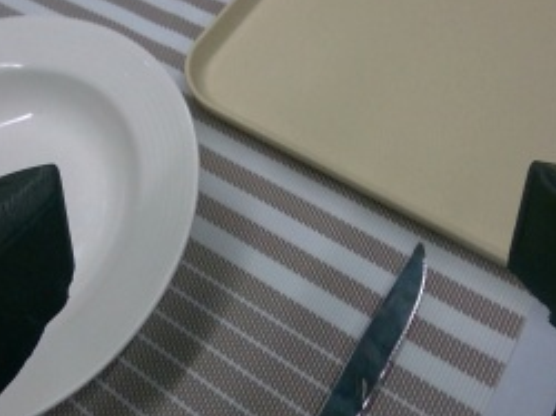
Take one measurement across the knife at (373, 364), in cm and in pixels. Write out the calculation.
Actual span ≈ 1.5 cm
Opposite edges: (353, 353), (386, 371)
Span in the image = √((386 - 353)² + (371 - 353)²) = 38 px
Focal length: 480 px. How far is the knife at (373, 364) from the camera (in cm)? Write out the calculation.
Depth = focal length × actual span / span in the image = 480 × 1.5 / 38 = 18.9 cm
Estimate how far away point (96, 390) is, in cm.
20.8
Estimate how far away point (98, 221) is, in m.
0.238
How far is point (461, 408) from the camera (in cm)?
19.3
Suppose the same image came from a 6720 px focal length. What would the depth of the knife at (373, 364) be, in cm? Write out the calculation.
Depth = focal length × actual span / span in the image = 6720 × 1.5 / 38 = 265.3 cm
